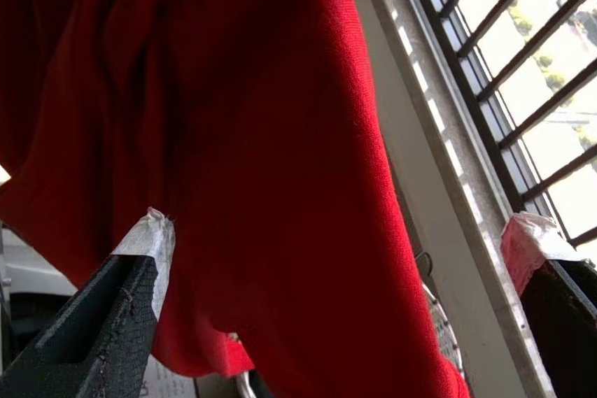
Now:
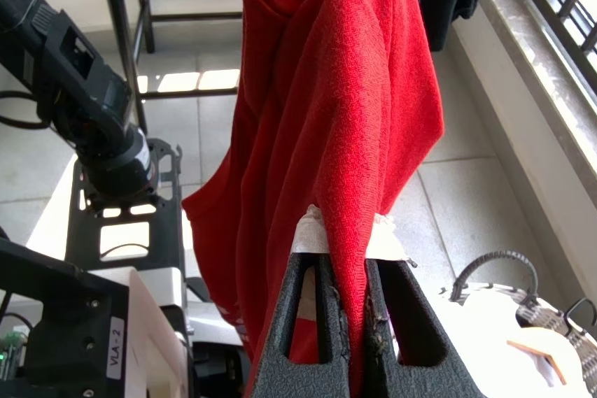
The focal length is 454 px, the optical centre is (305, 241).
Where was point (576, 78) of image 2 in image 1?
[431, 43]
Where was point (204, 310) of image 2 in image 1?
[27, 256]
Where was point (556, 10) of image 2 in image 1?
out of view
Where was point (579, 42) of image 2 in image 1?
[438, 8]
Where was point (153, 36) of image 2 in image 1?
out of view
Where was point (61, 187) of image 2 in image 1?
out of view
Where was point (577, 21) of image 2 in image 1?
out of view
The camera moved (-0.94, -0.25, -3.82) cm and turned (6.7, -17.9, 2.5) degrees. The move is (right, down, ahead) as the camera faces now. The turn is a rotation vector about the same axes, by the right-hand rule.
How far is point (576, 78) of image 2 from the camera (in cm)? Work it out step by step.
Same point in image 1: (431, 43)
Lens distortion: small
Corrected for the turn = (431, 43) rotated by (-6.7, 17.9, -2.5) degrees = (584, 71)
Disparity in x = 584 − 576 = 8 px, too small to triangulate
Estimated depth ≈ 106.3 cm
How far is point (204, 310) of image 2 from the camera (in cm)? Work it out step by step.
Same point in image 1: (27, 256)
Lens distortion: small
Corrected for the turn = (27, 256) rotated by (-6.7, 17.9, -2.5) degrees = (195, 313)
Disparity in x = 195 − 204 = -9 px, too small to triangulate
Estimated depth ≈ 79.1 cm
